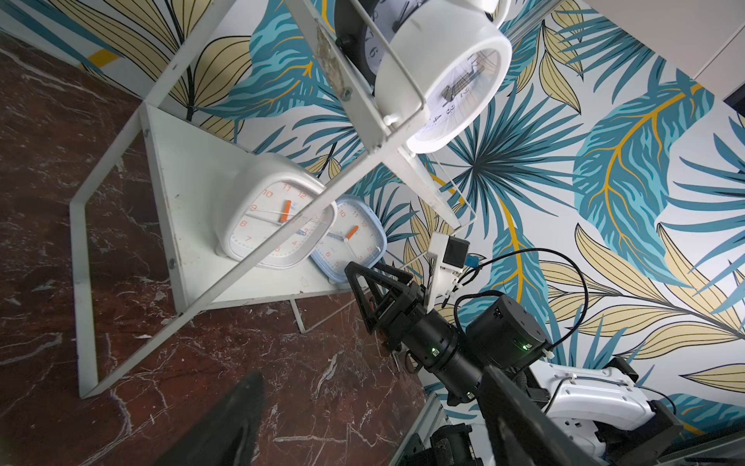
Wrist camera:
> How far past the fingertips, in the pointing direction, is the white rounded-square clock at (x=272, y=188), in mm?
141 mm
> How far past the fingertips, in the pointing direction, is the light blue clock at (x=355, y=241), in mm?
240 mm
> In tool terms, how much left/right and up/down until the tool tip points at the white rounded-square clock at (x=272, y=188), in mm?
left 80 mm / up 22 mm
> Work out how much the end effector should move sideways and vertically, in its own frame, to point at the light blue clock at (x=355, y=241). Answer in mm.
left 21 mm / down 79 mm
